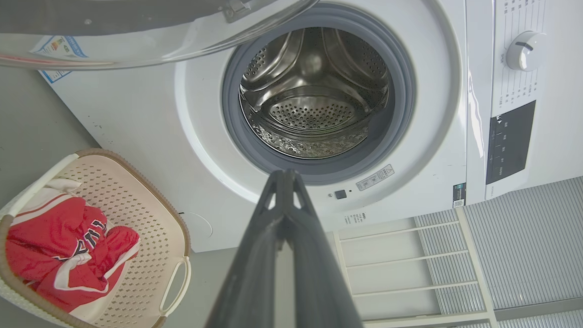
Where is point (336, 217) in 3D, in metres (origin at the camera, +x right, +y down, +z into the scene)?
(0.103, 0.124, 0.569)

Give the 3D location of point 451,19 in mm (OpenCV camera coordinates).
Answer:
(222, -201, 335)

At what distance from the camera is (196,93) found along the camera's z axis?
1.454ft

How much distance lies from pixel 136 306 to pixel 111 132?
34.0 cm

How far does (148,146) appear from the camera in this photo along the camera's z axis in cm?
49.9

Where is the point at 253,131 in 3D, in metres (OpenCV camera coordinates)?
(-0.080, -0.067, 0.510)

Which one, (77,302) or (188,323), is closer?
(77,302)

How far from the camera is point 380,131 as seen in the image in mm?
477

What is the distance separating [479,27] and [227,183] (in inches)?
20.10

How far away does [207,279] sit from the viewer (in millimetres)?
765

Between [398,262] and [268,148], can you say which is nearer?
[268,148]

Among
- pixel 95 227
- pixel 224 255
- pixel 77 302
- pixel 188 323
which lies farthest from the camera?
pixel 224 255

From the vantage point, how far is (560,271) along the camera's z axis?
119.6 cm

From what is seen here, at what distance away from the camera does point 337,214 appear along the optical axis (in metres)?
0.56

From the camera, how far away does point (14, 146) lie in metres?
0.39

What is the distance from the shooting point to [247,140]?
1.621 ft

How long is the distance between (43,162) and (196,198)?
285mm

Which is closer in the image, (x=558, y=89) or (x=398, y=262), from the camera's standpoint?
(x=558, y=89)

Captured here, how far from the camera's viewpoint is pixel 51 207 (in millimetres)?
370

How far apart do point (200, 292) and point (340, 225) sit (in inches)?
18.62

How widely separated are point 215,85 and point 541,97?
0.56m

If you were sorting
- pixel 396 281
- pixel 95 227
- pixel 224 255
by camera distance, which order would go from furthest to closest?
pixel 396 281
pixel 224 255
pixel 95 227

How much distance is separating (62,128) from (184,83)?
0.916 ft
